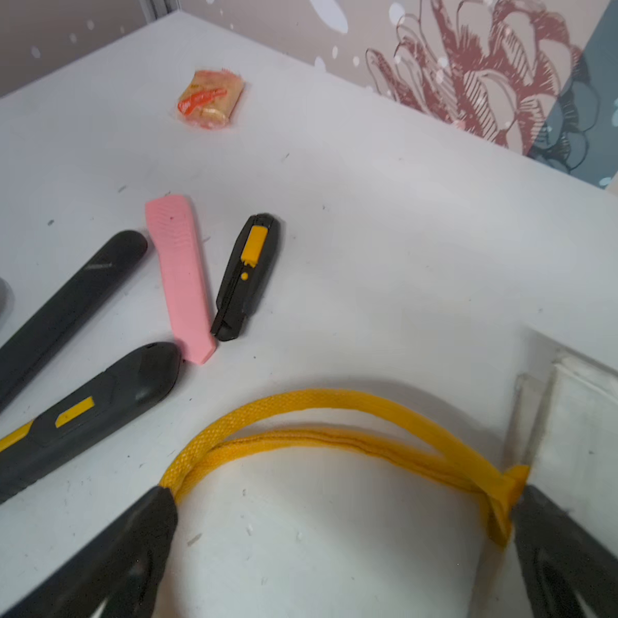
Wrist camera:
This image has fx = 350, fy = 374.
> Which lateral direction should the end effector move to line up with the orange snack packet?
left
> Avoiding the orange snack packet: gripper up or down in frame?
down
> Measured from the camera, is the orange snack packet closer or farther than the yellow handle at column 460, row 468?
farther
